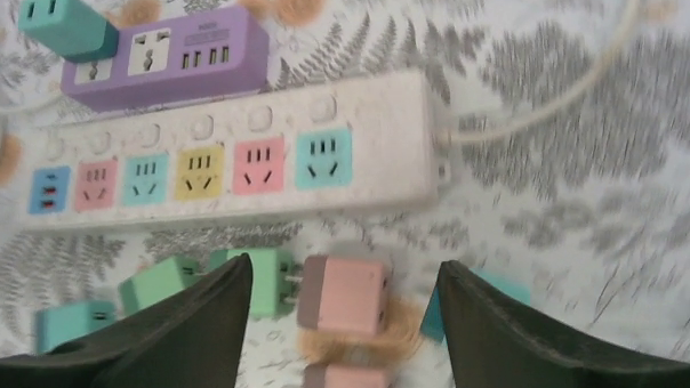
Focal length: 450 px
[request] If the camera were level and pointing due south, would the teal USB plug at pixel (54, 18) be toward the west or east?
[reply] East
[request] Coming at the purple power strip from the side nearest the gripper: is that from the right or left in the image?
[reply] Right
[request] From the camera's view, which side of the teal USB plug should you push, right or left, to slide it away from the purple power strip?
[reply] Right
